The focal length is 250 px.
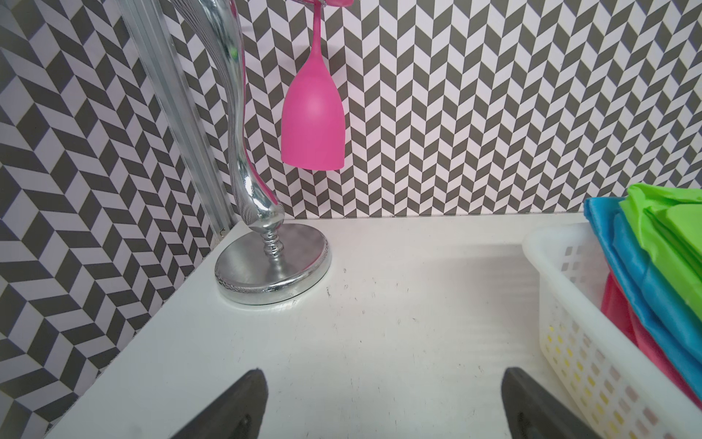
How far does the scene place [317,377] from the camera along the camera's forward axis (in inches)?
9.42

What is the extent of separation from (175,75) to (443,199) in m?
0.51

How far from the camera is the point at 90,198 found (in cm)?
30.0

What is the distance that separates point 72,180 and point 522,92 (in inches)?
25.64

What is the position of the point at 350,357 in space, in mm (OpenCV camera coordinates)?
(-8, 129, 255)

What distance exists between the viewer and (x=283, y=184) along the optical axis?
494 mm

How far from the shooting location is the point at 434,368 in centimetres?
24.4

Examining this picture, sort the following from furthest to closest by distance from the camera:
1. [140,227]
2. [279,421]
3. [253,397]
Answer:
[140,227] → [279,421] → [253,397]

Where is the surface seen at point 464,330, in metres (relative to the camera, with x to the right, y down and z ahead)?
(0.119, 0.113, 0.277)

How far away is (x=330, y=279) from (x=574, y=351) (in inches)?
10.46

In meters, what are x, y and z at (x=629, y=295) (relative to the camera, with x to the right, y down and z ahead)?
(0.224, 0.055, 0.202)

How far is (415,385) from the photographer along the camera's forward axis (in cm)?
23.1

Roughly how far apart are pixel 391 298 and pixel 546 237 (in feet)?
0.59

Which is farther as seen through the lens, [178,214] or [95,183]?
[178,214]

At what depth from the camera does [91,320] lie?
30.1 centimetres

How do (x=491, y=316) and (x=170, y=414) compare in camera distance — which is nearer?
(x=170, y=414)

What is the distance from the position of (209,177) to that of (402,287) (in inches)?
15.89

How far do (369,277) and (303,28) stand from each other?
369 mm

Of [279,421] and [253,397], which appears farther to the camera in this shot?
[279,421]

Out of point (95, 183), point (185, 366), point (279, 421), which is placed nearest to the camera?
point (279, 421)

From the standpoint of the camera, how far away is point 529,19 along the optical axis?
375 millimetres

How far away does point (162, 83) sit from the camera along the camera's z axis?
0.39m

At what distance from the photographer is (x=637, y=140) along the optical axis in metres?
0.46
